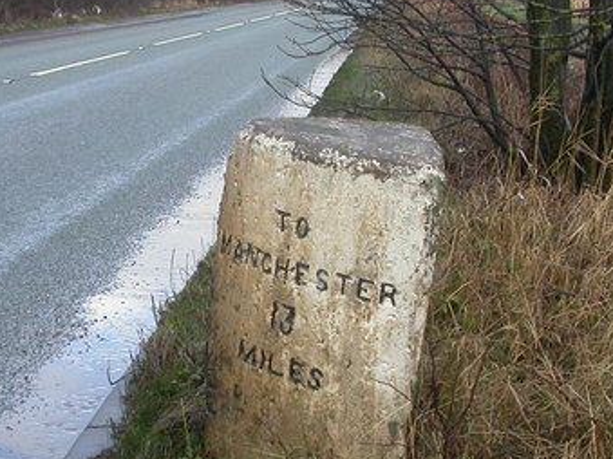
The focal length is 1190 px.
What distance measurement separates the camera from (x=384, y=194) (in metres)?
3.25

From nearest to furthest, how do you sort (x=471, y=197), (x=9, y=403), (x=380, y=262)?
(x=380, y=262), (x=9, y=403), (x=471, y=197)

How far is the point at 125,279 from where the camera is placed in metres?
6.69

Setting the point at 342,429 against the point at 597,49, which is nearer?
the point at 342,429

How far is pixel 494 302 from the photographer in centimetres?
466

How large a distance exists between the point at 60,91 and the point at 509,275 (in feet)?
37.0

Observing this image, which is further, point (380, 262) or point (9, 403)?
point (9, 403)

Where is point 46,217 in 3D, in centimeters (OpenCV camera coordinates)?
(-176, -8, 795)

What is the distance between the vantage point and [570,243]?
16.4 ft

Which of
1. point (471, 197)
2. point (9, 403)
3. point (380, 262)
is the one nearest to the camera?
point (380, 262)

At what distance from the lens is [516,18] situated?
6466mm

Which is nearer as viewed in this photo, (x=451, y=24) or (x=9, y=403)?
(x=9, y=403)

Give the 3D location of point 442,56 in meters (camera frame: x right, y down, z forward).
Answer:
(0.75, -0.96, 6.68)

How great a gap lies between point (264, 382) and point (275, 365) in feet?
0.23

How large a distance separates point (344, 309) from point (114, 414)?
1.59 m

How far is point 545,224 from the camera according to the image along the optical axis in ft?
16.7

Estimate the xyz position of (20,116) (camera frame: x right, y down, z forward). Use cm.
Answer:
(-306, -121, 1260)

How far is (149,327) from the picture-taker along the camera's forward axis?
583 cm

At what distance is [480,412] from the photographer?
12.2 feet

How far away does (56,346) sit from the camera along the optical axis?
5.51m

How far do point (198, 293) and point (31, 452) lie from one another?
1.59 metres

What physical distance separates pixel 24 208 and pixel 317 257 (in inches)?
207

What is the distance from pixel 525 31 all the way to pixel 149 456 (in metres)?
3.85
